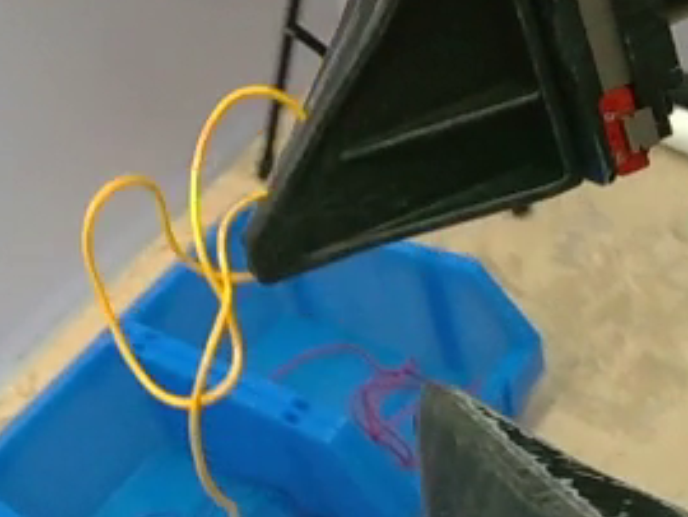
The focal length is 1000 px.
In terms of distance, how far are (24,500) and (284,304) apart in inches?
10.37

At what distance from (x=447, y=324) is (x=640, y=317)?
0.141 meters

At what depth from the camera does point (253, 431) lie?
24.18 inches

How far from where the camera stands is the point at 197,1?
962 millimetres

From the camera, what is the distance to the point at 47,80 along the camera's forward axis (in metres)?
0.840

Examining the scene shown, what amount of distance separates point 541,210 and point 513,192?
0.601m

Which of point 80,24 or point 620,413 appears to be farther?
point 80,24

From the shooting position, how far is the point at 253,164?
0.996m

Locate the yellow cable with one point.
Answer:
(220, 388)

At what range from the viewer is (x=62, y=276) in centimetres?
89.5

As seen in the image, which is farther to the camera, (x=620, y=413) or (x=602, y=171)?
(x=620, y=413)

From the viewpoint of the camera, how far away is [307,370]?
0.756 m

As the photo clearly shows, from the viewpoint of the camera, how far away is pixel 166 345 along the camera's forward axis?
2.139 ft

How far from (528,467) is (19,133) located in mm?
787

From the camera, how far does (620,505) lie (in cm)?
10.2

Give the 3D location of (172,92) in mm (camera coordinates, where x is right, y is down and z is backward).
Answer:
(-169, -163, -960)

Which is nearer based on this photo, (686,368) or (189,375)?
(189,375)

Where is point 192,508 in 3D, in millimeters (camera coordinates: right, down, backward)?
(-105, 172, -680)
